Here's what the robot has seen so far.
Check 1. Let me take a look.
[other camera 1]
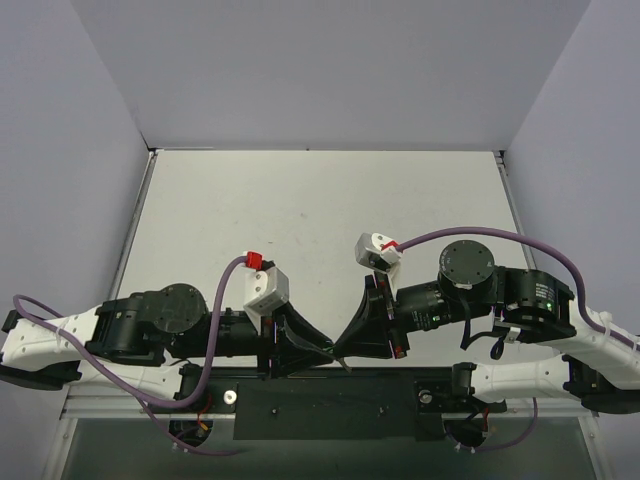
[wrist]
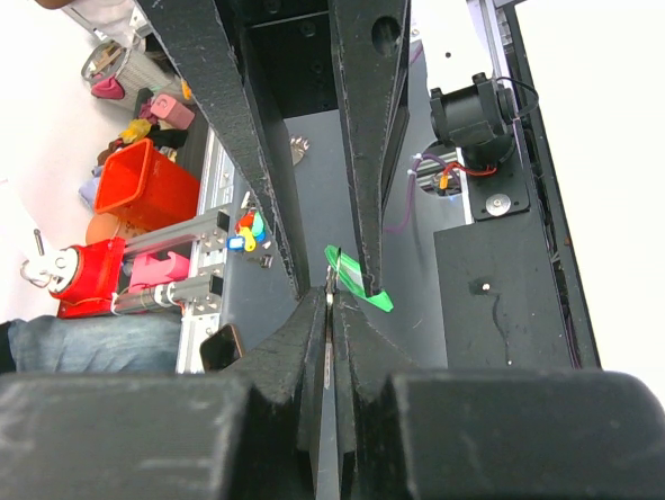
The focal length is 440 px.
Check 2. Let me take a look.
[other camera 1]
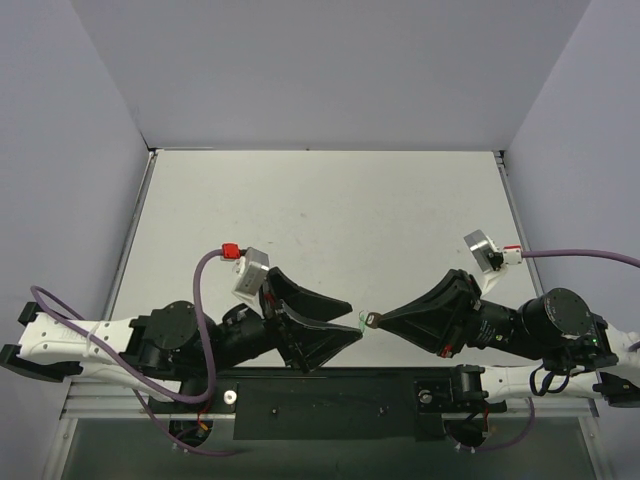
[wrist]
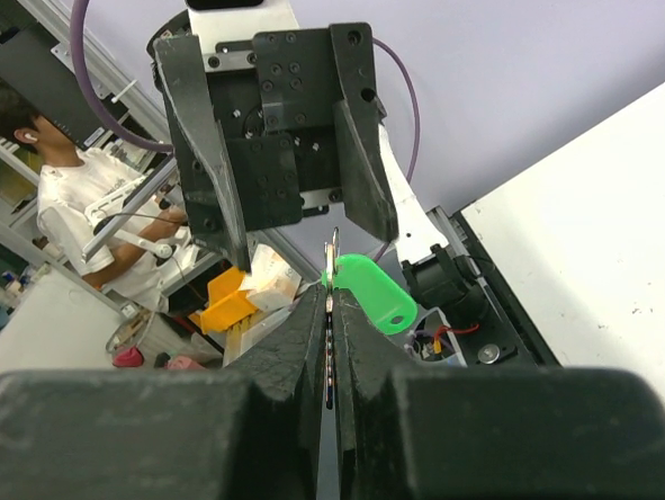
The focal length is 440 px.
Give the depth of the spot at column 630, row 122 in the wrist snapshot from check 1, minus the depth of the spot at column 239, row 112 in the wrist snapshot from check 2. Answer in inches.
10.7 in

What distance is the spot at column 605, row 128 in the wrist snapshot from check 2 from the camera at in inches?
About 29.3 in

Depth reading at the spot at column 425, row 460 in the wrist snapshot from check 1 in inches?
About 1.3 in

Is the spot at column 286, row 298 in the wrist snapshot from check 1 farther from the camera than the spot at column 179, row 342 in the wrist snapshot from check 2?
No

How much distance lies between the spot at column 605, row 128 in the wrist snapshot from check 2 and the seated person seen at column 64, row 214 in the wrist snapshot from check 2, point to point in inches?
About 57.7 in

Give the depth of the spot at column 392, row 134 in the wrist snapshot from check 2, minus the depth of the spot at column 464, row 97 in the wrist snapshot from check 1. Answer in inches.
13.9 in

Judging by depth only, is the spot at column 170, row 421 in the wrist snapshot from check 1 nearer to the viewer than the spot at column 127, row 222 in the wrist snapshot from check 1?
Yes

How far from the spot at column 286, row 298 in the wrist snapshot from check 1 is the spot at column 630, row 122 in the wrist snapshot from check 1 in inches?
About 19.9 in

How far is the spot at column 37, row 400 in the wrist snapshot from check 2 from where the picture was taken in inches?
About 1.3 in

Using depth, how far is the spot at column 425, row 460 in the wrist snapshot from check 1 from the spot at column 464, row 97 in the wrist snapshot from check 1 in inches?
About 19.0 in

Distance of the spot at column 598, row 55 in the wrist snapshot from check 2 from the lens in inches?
About 29.6 in

